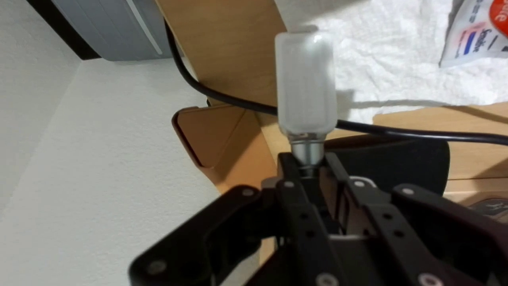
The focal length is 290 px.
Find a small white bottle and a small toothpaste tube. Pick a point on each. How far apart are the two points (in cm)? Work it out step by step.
Small white bottle: at (306, 84), depth ≈ 15.1 cm
Small toothpaste tube: at (482, 31), depth ≈ 17.1 cm
Difference across the image ≈ 11.2 cm
Depth difference = 17.1 − 15.1 = 2.0 cm
Total distance = √(difference across the image² + depth difference²) = √(11.2² + 2.0²) = 11.4 cm
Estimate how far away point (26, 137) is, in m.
0.890
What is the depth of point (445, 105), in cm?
23.7
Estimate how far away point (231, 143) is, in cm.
23.1
